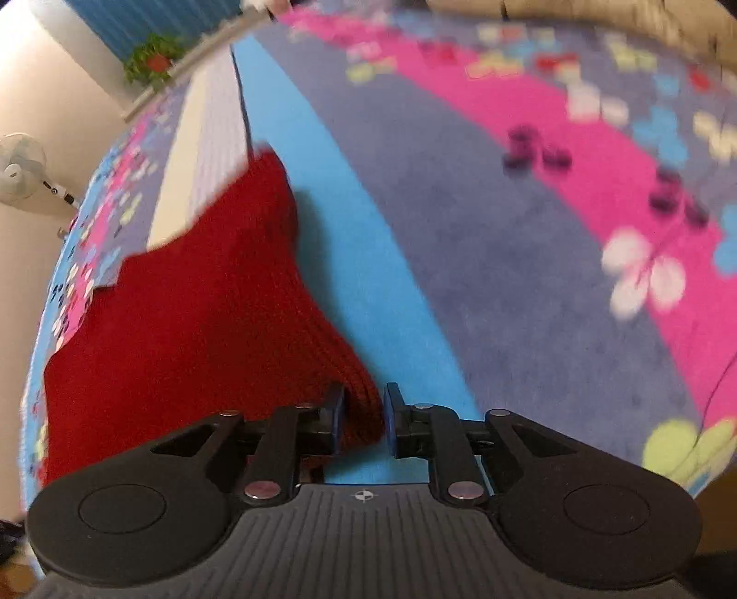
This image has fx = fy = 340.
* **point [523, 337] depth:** 18 cm.
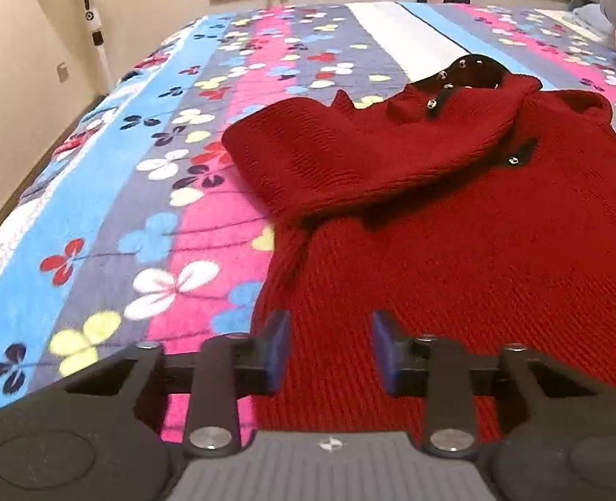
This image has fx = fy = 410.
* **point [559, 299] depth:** 27 cm.
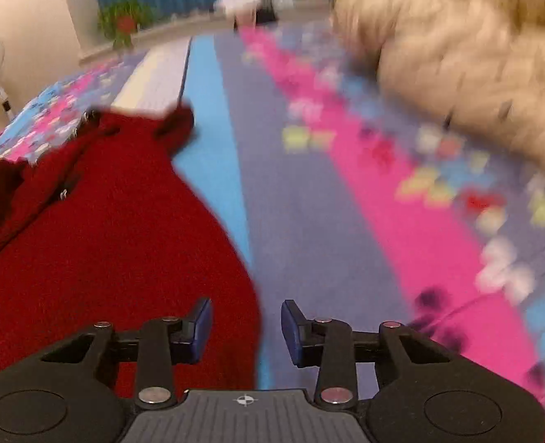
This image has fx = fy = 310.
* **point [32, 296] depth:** 22 cm.
